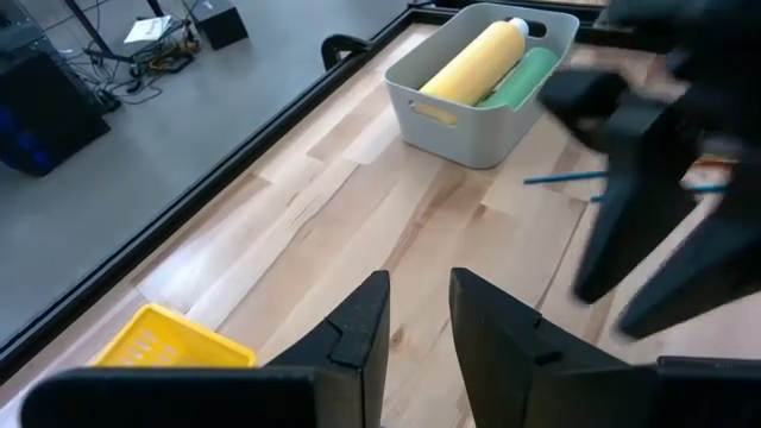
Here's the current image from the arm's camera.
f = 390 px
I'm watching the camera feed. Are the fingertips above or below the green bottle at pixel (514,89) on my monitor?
below
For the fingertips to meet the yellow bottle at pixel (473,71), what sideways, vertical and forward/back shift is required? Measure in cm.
right by 8.0 centimetres / up by 6.2 centimetres / forward by 32.1 centimetres
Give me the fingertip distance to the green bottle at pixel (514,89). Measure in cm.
35.0 centimetres
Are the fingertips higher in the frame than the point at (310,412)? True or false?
true
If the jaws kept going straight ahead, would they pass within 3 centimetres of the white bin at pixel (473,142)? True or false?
false
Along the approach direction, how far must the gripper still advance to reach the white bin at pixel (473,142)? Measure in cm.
27.9 centimetres
